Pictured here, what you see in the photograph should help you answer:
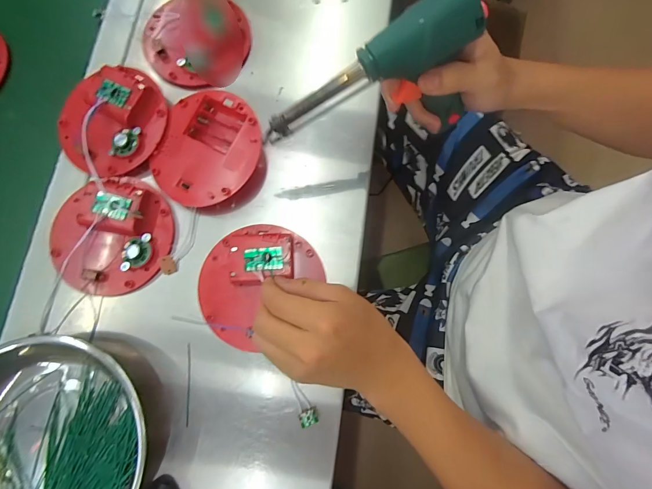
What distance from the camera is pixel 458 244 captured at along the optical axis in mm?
498

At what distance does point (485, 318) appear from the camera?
1.128ft

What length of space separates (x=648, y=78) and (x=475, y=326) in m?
0.288

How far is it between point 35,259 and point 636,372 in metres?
0.505

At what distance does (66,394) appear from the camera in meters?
0.313

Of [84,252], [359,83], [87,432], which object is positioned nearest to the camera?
[359,83]

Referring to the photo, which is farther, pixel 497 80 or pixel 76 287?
pixel 76 287

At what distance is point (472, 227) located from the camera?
490 millimetres

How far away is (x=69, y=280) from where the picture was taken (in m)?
0.328

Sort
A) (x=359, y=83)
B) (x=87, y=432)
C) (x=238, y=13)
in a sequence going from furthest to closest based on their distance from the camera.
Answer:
(x=238, y=13) → (x=87, y=432) → (x=359, y=83)

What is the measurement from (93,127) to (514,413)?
1.659 ft

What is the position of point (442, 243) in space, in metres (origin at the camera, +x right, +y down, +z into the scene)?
(0.183, -0.001, 0.519)

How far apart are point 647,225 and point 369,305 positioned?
8.60 inches

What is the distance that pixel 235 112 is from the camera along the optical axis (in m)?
0.341

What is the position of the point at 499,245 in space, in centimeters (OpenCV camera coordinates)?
(18.5, 0.1, 35.5)

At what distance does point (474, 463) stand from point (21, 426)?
40.4 cm

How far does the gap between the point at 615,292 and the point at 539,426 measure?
135 mm

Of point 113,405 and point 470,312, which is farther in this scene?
point 470,312

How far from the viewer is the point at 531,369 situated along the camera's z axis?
306mm

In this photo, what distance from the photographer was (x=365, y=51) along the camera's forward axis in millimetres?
245

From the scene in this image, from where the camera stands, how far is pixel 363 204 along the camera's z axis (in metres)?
0.468

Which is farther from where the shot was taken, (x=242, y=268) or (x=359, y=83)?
(x=242, y=268)

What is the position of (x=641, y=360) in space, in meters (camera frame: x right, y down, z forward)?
(0.173, 0.064, 0.182)
